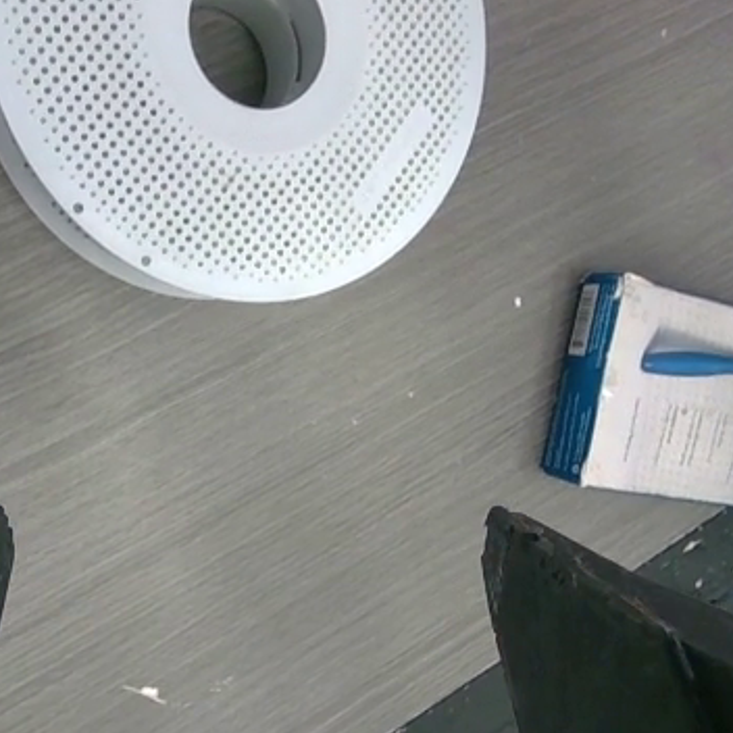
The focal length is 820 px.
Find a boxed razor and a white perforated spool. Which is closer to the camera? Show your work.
Boxed razor: pixel (692, 396), depth ~ 45.1 cm
White perforated spool: pixel (203, 196), depth ~ 30.1 cm
Compare the depths: 30.1 < 45.1
Answer: white perforated spool
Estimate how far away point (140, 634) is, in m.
0.390
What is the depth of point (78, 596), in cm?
37.6
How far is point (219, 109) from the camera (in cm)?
29.9
